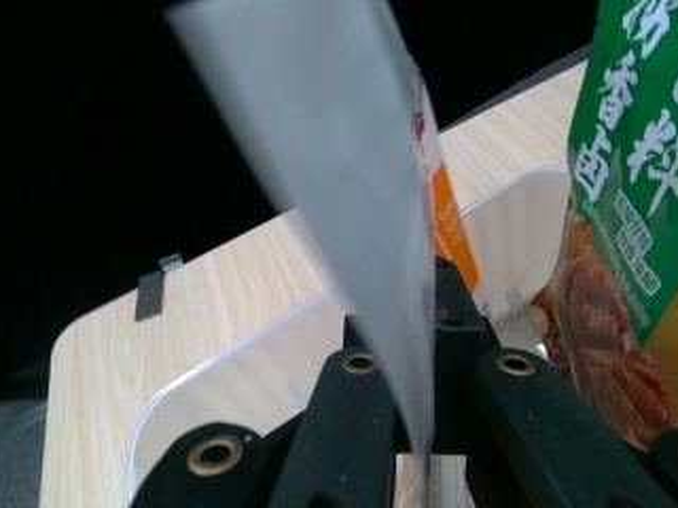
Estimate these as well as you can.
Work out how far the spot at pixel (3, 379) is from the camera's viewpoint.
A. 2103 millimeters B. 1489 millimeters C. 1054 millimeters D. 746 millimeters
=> C
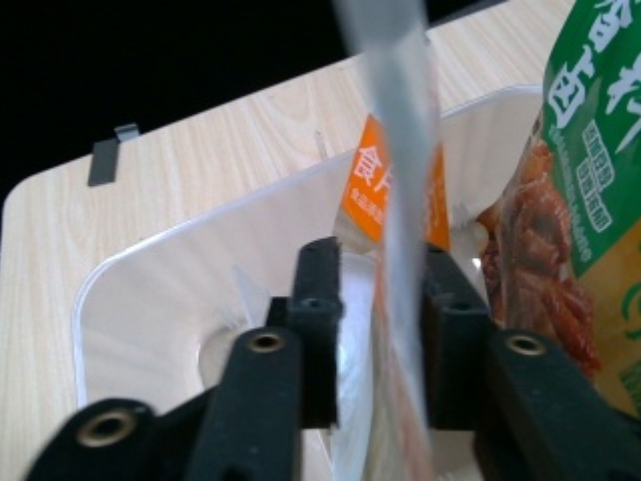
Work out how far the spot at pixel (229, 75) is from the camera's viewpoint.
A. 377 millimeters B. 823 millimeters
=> B
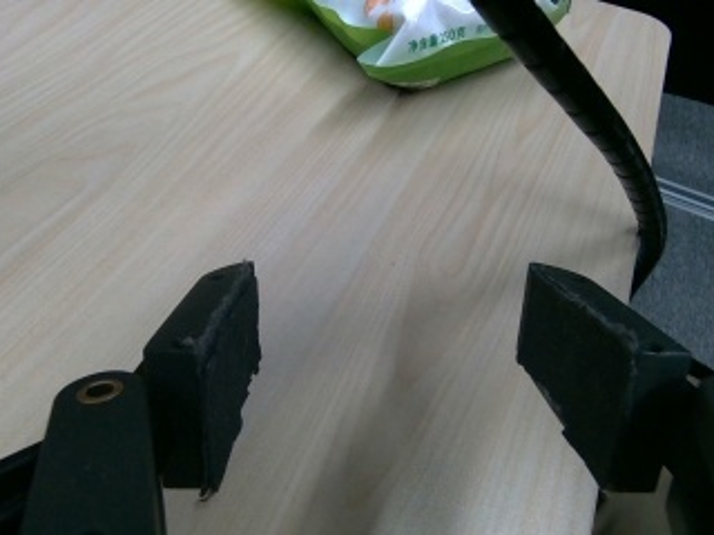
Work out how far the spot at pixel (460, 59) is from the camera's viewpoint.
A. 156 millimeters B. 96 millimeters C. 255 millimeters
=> C
